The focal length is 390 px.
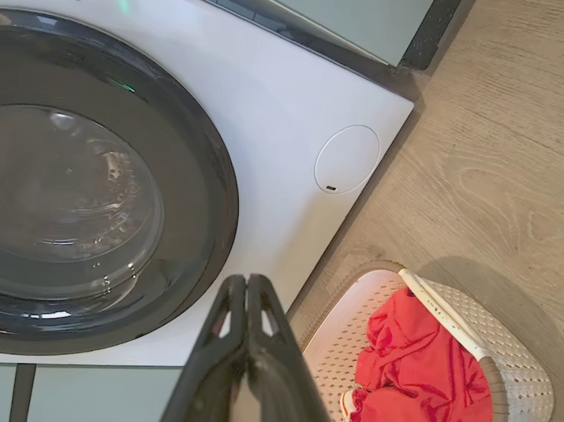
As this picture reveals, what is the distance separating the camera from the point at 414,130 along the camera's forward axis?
2.097 ft

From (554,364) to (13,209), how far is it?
65.5cm

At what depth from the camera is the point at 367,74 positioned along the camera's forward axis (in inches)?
22.36

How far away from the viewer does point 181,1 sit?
0.416m

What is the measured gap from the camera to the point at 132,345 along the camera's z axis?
2.177 ft

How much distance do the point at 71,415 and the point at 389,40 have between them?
873 mm

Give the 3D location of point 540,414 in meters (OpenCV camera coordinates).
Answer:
(0.239, 0.189, 0.371)

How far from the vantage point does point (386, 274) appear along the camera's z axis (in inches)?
18.03

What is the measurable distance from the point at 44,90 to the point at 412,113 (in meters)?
0.527

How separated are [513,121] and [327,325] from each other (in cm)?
34.7

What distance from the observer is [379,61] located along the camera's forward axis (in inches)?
22.17

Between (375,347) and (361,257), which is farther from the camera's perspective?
(361,257)

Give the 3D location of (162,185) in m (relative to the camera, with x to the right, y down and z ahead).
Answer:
(-0.159, -0.034, 0.501)

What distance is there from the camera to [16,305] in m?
0.527

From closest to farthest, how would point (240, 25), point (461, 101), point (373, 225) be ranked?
point (240, 25)
point (461, 101)
point (373, 225)

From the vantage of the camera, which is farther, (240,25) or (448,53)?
(448,53)

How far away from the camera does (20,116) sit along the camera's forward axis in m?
0.413

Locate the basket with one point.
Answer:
(516,381)
